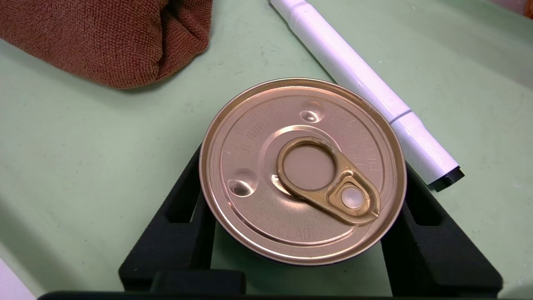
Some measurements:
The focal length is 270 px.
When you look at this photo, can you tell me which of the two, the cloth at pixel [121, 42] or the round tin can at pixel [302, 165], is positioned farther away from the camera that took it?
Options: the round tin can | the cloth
the cloth
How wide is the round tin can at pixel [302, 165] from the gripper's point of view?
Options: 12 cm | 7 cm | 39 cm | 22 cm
7 cm
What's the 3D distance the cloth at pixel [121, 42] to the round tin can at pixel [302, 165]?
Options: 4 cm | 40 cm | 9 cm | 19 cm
9 cm
